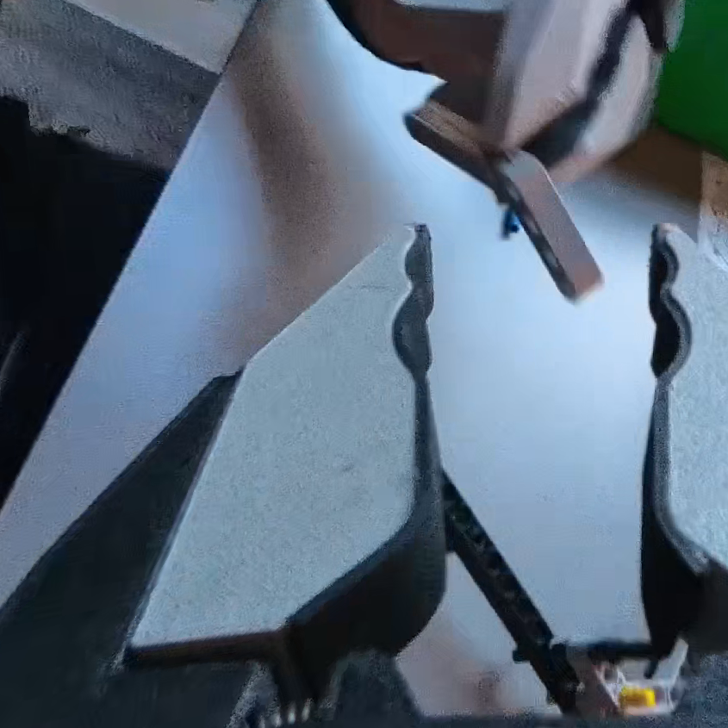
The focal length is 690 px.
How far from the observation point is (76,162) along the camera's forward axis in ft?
1.444

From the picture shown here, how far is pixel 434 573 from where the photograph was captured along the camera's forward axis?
0.073 m

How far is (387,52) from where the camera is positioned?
246 millimetres

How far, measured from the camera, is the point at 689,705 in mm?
55

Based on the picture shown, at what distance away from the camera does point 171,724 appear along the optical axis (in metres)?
0.065

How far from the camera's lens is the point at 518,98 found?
0.139 m

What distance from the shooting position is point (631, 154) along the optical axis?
0.366m

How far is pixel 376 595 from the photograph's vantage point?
72mm

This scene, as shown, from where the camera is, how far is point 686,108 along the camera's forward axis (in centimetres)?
37.1
